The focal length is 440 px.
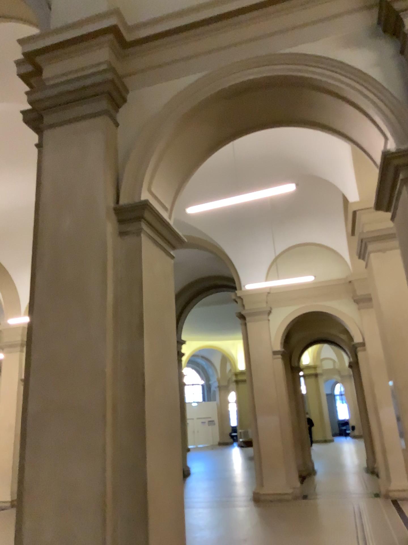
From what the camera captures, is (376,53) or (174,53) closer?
(376,53)

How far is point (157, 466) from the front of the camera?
283 cm

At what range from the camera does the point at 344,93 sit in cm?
305

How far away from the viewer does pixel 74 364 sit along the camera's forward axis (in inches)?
111

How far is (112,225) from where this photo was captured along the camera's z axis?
3205mm

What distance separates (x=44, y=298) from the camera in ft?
9.96

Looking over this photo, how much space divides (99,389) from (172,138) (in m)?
1.95

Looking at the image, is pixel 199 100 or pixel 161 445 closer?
pixel 161 445

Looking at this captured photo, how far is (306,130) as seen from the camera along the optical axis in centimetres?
370

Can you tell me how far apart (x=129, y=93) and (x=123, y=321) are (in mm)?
1859

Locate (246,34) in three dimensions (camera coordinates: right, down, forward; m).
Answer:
(0.33, -1.78, 3.41)

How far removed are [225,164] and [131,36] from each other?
1297 millimetres

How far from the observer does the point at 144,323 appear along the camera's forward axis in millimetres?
3055

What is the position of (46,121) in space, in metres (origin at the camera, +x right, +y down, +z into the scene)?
(-1.23, -1.14, 3.50)

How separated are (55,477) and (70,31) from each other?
3235 millimetres

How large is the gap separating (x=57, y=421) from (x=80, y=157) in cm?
184

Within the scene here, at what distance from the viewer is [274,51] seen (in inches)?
131

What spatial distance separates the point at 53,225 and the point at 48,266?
1.00 feet

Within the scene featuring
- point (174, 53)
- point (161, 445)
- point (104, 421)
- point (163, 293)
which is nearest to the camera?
point (104, 421)

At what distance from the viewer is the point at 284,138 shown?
3.86 metres

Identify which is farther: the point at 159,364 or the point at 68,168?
the point at 68,168

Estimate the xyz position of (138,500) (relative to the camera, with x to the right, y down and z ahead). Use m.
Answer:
(-0.38, 1.36, 2.59)

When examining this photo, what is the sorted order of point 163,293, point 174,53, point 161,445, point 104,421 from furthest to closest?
point 174,53 > point 163,293 > point 161,445 > point 104,421
